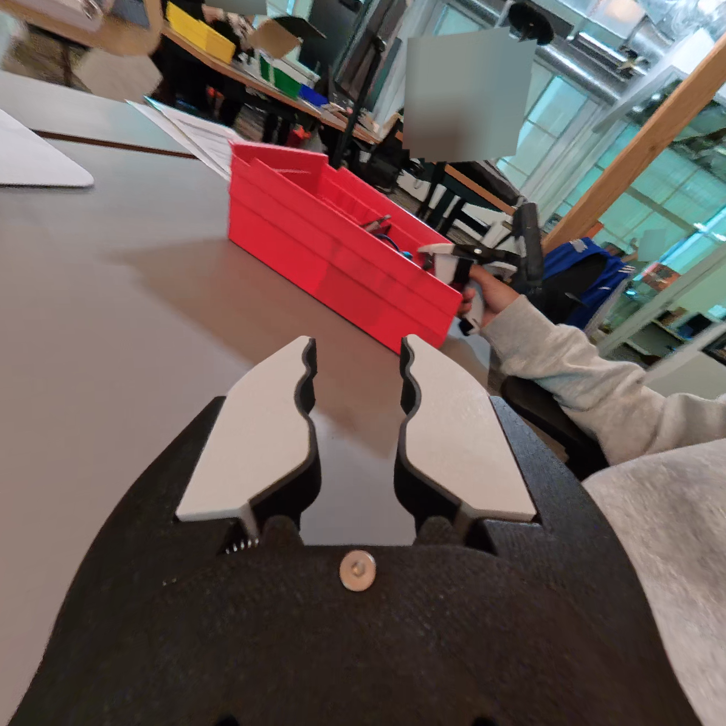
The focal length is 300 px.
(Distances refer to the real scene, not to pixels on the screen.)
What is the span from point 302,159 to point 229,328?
0.999 ft

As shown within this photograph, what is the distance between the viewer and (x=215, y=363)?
23.3 centimetres

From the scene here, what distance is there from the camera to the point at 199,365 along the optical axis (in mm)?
226

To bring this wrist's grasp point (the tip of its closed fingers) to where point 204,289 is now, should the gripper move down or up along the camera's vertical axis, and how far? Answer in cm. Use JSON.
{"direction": "up", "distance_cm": 6.0}

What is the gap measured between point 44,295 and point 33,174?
0.560 ft

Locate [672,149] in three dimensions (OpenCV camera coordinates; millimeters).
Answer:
(4361, -3009, 4287)

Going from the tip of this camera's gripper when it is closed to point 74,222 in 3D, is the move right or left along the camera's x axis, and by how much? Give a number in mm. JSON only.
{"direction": "left", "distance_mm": 251}

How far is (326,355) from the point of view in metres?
0.304

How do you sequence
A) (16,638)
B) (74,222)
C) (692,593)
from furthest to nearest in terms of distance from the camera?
(74,222) > (692,593) > (16,638)

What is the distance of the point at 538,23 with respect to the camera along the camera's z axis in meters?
2.188

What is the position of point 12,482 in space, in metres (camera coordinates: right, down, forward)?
(-0.156, 0.053, 0.135)

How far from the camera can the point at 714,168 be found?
4.003 meters

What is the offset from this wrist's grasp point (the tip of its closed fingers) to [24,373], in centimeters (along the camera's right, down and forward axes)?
(-18.4, 1.5, 2.3)

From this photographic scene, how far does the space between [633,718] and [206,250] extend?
0.396 meters

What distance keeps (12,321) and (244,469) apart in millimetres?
221

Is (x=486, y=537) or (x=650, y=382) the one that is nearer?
(x=486, y=537)

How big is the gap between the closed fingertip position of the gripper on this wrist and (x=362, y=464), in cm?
12.4

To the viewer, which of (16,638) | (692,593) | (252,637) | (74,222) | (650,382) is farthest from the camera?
(650,382)

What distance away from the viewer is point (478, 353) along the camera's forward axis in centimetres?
50.4

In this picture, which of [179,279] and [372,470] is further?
[179,279]

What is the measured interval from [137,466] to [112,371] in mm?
69

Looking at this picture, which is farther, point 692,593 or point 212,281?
point 212,281

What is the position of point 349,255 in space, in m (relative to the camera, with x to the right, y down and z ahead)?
(-0.015, -0.113, 0.320)

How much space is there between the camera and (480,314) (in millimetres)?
465

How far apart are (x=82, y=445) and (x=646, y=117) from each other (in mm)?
6257

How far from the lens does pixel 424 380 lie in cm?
10.0

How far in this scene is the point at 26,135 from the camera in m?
0.315
